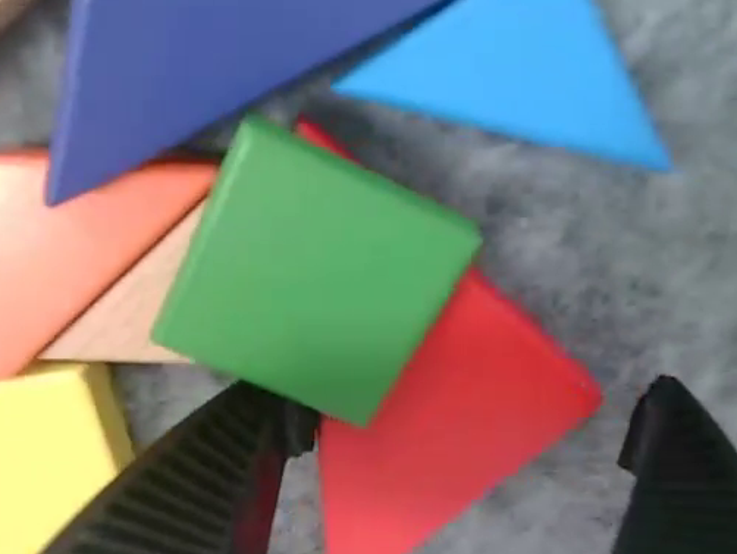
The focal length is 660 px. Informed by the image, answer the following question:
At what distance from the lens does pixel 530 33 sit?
0.288 ft

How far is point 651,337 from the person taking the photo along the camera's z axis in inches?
4.67

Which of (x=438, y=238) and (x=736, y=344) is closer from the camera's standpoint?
(x=438, y=238)

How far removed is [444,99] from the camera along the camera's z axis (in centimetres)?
9.1

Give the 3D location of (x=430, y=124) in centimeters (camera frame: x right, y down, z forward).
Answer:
(0.9, -2.3, 10.1)

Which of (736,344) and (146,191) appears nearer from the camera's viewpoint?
(146,191)

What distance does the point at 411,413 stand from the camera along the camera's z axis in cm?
11.3

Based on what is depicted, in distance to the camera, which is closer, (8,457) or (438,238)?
(438,238)

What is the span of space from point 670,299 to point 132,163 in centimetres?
8.9

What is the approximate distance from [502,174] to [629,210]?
22 millimetres

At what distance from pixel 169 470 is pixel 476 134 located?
0.217ft

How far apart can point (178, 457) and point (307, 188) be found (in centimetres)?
4.3

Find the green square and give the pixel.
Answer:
(317, 274)

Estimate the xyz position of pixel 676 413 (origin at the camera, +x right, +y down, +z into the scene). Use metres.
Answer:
(0.047, 0.021, 0.105)

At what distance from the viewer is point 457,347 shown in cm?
10.7

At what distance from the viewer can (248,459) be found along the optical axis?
9.8cm

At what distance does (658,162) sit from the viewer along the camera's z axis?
9.5 centimetres

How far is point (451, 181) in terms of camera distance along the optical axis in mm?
105
